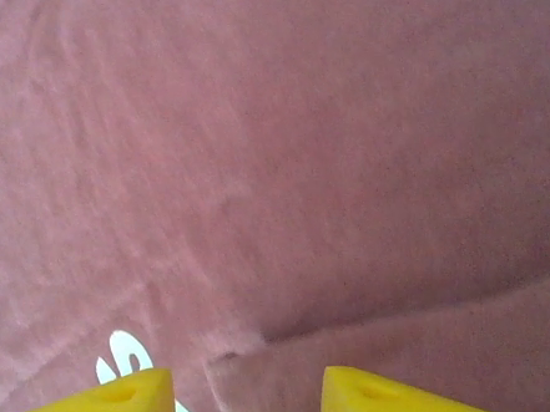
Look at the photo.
[request] What's the range from the camera to the white lettering @ (122,354), in centimeters? No need to be exact.
[reply] About 17 cm.
[request] closer one? the point at (297,67) / the point at (82,339)
[reply] The point at (297,67).
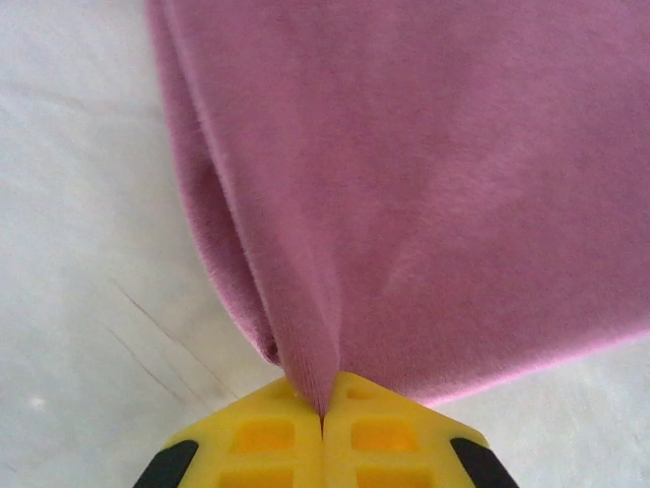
[request] What's the range from the camera to the point at (247,124), in centimeters? No need to be exact.
[reply] About 9 cm.
[request] closer one? the point at (155,104) / the cloth @ (428,183)
[reply] The point at (155,104).
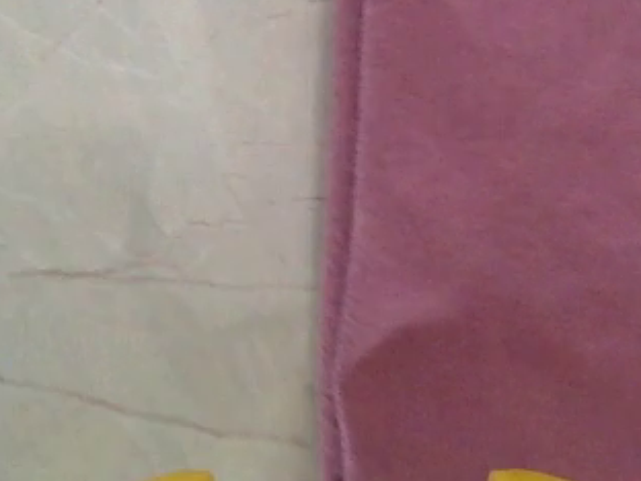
[request] What's the range from the camera to the table @ (9,124), in centimeters? No need to be exact.
[reply] About 12 cm.
[request] closer one? the point at (586,229) / the point at (21,142)
[reply] The point at (21,142).
